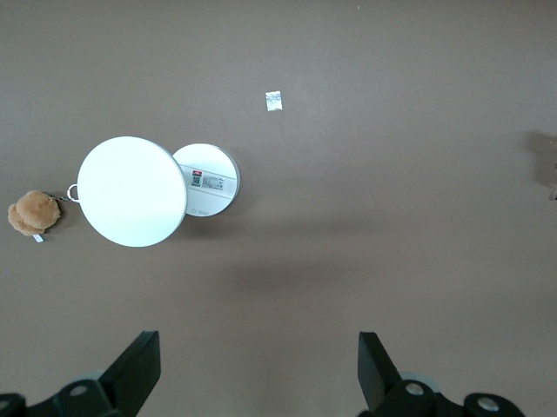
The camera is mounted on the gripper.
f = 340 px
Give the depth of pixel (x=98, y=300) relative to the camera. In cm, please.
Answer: 60.8
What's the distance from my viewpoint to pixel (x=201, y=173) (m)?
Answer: 0.538
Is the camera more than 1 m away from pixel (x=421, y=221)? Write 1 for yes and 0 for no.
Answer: 0
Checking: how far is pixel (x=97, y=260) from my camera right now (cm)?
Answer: 59.4
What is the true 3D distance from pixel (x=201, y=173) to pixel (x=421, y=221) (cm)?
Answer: 37.9
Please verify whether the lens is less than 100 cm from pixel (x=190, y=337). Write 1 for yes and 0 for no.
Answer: 1
